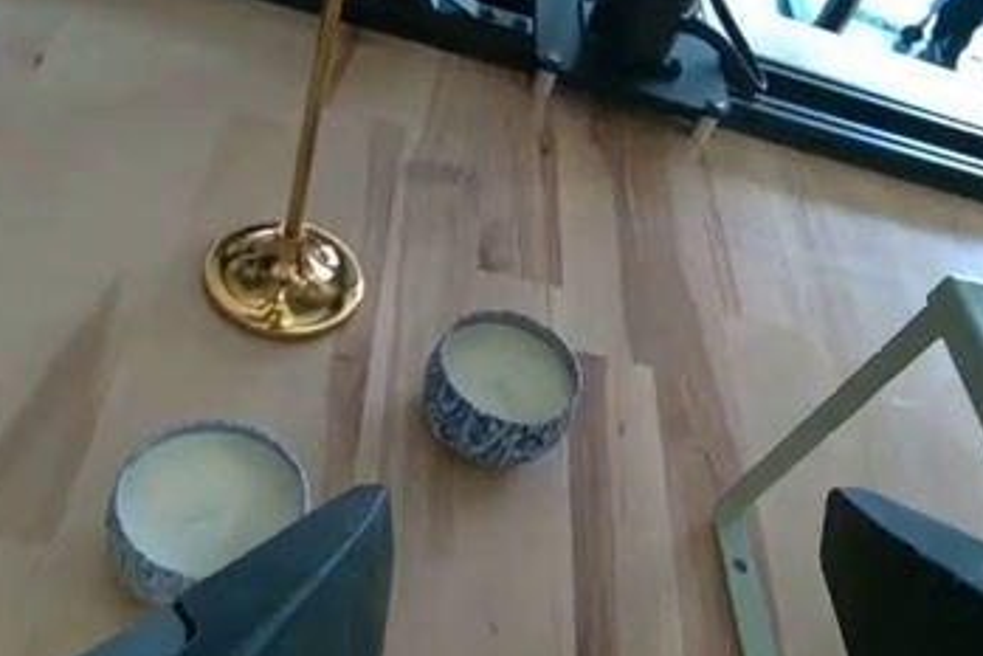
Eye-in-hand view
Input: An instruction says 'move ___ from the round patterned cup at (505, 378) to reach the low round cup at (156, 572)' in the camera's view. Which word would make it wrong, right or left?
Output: right
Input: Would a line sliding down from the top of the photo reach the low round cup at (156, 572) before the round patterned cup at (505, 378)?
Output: no
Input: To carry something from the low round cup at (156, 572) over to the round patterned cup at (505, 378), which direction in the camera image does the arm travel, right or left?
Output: right
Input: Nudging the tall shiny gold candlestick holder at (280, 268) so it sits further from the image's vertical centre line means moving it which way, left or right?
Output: left
